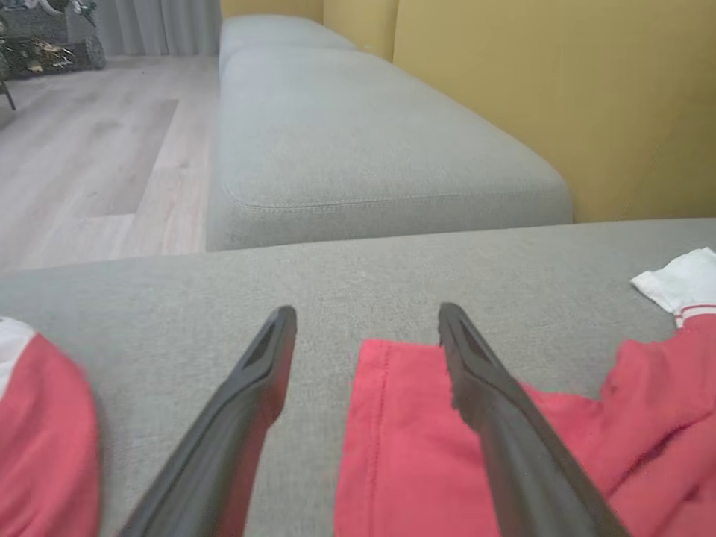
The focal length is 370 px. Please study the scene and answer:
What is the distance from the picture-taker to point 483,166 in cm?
54.8

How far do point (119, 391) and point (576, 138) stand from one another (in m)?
0.72

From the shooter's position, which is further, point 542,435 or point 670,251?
point 670,251

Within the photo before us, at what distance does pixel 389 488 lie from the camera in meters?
0.15

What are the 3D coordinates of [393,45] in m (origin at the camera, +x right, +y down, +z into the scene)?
(0.131, -0.824, 1.361)

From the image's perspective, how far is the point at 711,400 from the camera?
16.8 centimetres

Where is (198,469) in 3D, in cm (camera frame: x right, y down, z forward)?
(-2.7, 3.4, 5.9)

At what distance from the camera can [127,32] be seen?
282.2 centimetres

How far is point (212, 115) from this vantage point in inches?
70.64

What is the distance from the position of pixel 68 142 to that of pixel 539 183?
171.3 centimetres

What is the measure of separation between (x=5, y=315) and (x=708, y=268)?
534 mm

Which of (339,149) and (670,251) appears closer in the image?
(670,251)

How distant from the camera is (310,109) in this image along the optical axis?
26.04 inches

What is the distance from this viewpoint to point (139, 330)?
0.23 metres

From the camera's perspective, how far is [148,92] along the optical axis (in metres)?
2.07

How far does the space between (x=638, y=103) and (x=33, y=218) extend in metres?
1.39

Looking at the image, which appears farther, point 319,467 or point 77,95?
point 77,95

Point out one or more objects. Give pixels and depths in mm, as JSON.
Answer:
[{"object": "garment", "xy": [608, 444], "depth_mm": 156}]
